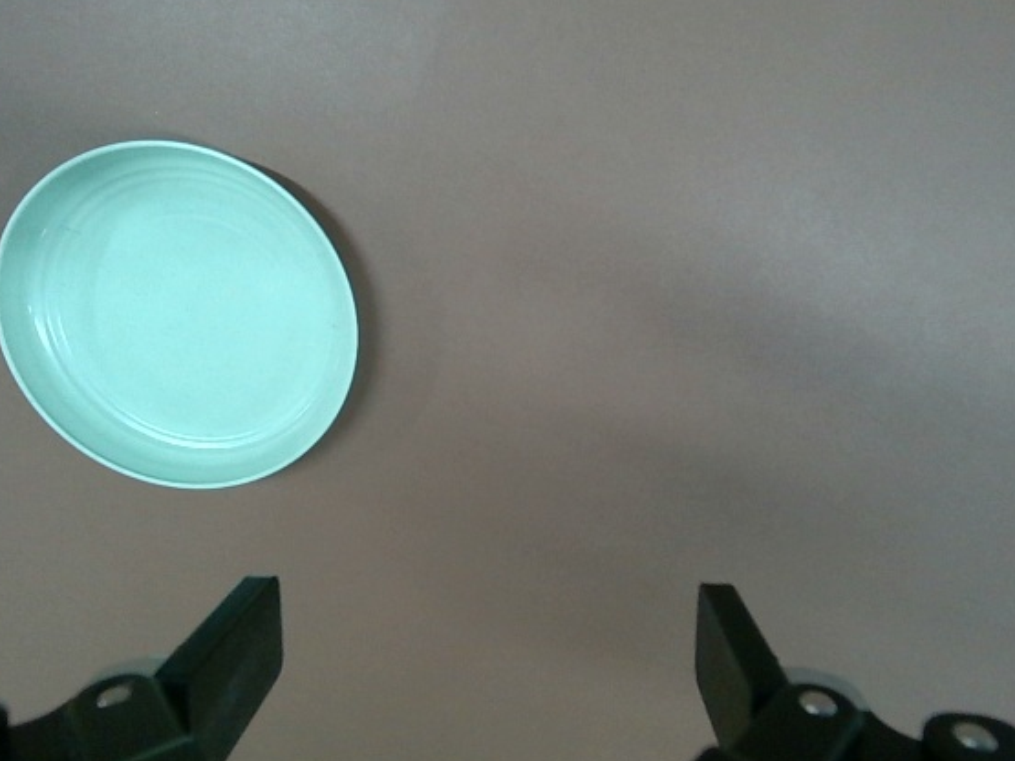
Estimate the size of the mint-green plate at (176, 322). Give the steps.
Actual size: about 19.8 cm
Opposite edges: (5, 229), (344, 398)
Size in pixels = sqrt((344 - 5)^2 + (398 - 229)^2) = 379 px
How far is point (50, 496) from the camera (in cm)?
44.5
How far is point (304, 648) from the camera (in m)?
0.48
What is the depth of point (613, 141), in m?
0.40
